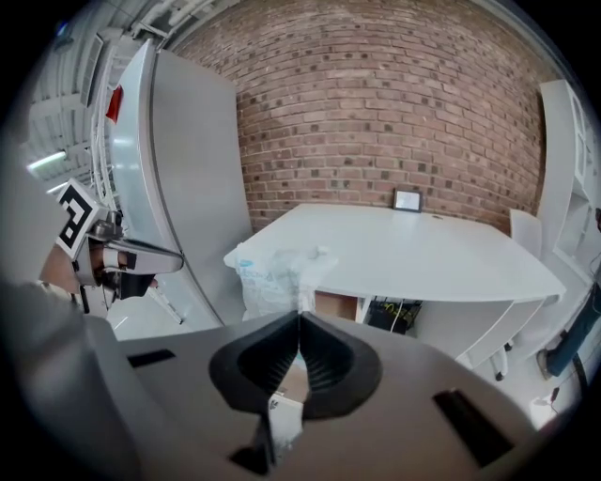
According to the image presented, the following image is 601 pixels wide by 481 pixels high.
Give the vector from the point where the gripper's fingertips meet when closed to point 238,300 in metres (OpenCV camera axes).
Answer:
(-0.395, 0.318, 0.686)

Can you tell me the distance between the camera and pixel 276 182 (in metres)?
0.781

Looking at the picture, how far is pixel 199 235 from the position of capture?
518 mm

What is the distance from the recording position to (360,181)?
659 millimetres

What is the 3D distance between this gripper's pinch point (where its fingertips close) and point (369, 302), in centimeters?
26.2

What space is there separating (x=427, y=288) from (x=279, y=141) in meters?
0.856

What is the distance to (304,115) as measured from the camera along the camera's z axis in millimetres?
572

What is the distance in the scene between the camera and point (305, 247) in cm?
35.9

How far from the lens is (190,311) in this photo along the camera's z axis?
2.016 feet

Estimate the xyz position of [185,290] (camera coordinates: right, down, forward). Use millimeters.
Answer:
(-496, 213, 476)

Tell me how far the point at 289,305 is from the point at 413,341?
94 mm

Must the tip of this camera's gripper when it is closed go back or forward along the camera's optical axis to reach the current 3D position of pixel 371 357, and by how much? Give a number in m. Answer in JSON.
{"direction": "back", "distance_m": 0.059}

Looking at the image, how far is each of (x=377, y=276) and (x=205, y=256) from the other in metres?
0.654

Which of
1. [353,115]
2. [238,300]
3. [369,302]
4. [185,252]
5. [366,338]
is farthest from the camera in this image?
[238,300]

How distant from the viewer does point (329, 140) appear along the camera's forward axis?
0.606 m

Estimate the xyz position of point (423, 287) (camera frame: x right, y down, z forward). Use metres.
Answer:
(0.221, 0.087, 0.204)

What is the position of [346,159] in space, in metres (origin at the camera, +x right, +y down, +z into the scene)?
(0.218, -0.402, 0.627)

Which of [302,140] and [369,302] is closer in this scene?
[369,302]

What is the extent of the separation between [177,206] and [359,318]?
0.679 meters

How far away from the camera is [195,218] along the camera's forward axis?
0.492 m

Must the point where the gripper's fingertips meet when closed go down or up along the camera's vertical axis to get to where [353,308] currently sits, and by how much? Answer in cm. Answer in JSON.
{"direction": "down", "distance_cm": 16.4}

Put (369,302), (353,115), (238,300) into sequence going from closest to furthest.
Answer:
(369,302)
(353,115)
(238,300)

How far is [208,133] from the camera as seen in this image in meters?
0.460

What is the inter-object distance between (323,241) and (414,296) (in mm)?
247

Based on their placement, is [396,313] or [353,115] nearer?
[353,115]

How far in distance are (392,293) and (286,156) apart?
2.528ft
